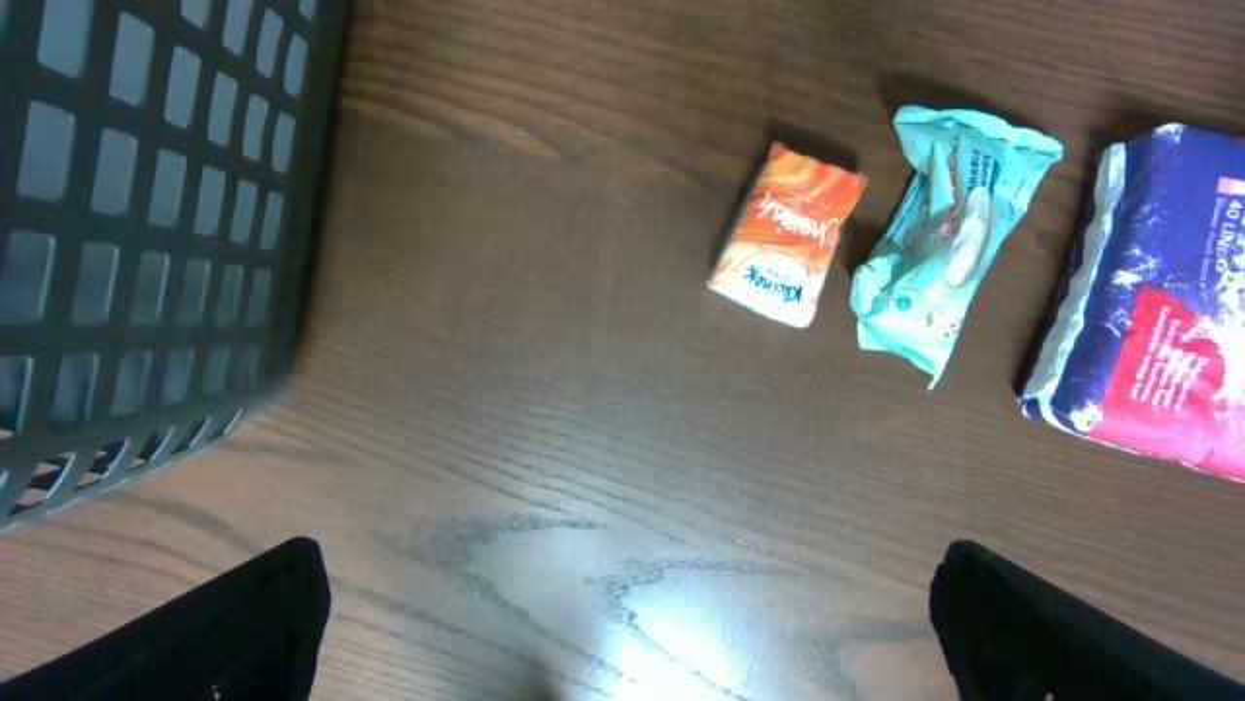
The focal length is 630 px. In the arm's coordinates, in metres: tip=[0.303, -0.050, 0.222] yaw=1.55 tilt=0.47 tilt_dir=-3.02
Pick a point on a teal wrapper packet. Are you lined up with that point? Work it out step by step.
Teal wrapper packet: pixel (979, 158)
Where the gripper would land: (657, 420)
Offset right in the image: about 0.140 m
Offset up in the image: about 0.119 m
Image right, in the arm's axes = (cos(yaw), sin(yaw)) = (cos(1.55), sin(1.55)) = (0.021, 1.000)
Image up, in the arm's axes = (-sin(yaw), cos(yaw)) = (-1.000, 0.021)
Move = offset right * image right + offset up * image up = 0.140 * (0.021, 1.000) + 0.119 * (-1.000, 0.021) = (-0.116, 0.142) m
Target = tip + move = (0.303, -0.050) + (-0.116, 0.142) = (0.187, 0.092) m
Distance to move = sqrt((-0.116)^2 + 0.142^2) = 0.183 m
Lined up (within 0.02 m)? 0.183 >= 0.02, so no
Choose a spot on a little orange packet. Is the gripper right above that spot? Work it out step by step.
Little orange packet: pixel (806, 193)
Where the gripper would land: (657, 420)
Offset right in the image: about 0.068 m
Offset up in the image: about 0.106 m
Image right, in the arm's axes = (cos(yaw), sin(yaw)) = (cos(1.55), sin(1.55)) = (0.021, 1.000)
Image up, in the arm's axes = (-sin(yaw), cos(yaw)) = (-1.000, 0.021)
Move = offset right * image right + offset up * image up = 0.068 * (0.021, 1.000) + 0.106 * (-1.000, 0.021) = (-0.105, 0.070) m
Target = tip + move = (0.303, -0.050) + (-0.105, 0.070) = (0.198, 0.020) m
Distance to move = sqrt((-0.105)^2 + 0.070^2) = 0.126 m
Lined up (within 0.02 m)? 0.126 >= 0.02, so no
